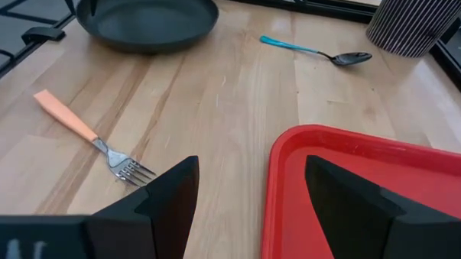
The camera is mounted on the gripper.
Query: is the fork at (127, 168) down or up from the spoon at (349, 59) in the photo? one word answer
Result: down
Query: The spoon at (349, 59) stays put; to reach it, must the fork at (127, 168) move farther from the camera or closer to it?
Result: farther
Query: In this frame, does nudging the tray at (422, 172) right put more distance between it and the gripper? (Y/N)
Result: Y
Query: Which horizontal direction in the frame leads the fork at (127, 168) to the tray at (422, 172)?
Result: right
